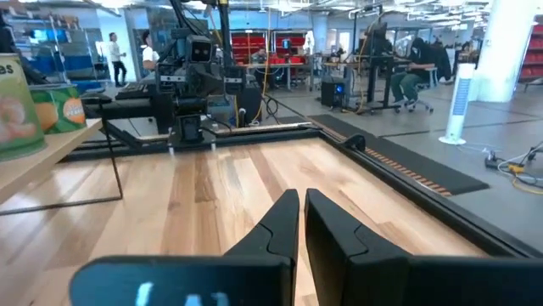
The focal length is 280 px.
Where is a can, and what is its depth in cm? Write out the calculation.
Position in the image: (57, 101)
Endpoints: (52, 84), (65, 132)
Span in the image = sqrt((65 - 52)^2 + (132 - 84)^2) = 50 px
Physical span: about 6.3 cm
Distance from the camera = focal length * physical span / span in the image = 280 * 6.3 / 50 = 35.3 cm
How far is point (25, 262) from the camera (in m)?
0.349
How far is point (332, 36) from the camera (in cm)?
496.9
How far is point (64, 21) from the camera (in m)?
4.026
